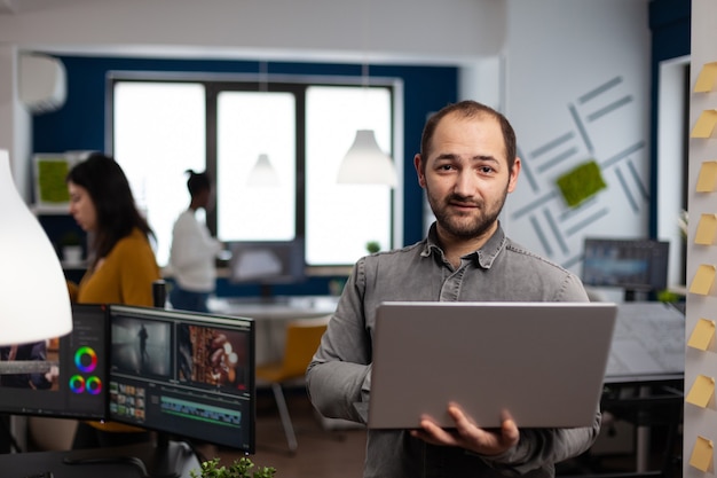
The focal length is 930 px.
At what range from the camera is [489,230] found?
66.7 inches

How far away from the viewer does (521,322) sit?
1.41m

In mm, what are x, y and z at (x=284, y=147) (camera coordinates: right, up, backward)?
(-606, 752, -7602)

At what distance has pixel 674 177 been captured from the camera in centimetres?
640

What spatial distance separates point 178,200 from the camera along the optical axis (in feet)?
24.5

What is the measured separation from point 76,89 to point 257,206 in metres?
1.68

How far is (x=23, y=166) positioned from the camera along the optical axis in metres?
6.52

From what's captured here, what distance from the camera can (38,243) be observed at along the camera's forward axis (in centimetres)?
147

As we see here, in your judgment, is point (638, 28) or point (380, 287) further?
point (638, 28)

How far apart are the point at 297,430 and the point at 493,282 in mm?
4603

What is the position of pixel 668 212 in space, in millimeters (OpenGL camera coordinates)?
(2140, 182, -6398)

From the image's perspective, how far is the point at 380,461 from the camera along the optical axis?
1701 mm

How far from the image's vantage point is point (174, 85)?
7.43m

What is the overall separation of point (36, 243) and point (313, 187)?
20.4 ft

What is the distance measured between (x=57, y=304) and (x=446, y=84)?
6.56 m

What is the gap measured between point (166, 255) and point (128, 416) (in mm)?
4999

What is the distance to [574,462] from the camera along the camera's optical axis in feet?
16.7

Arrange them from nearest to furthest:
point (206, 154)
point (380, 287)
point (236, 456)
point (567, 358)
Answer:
1. point (567, 358)
2. point (380, 287)
3. point (236, 456)
4. point (206, 154)

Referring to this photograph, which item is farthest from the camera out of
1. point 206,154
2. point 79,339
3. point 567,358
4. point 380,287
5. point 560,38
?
point 206,154

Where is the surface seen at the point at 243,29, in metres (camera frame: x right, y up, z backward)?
(-0.76, 1.39, -6.12)

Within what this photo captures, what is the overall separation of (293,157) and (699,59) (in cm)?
548

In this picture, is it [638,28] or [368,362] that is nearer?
[368,362]

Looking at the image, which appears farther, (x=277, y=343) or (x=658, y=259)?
(x=277, y=343)
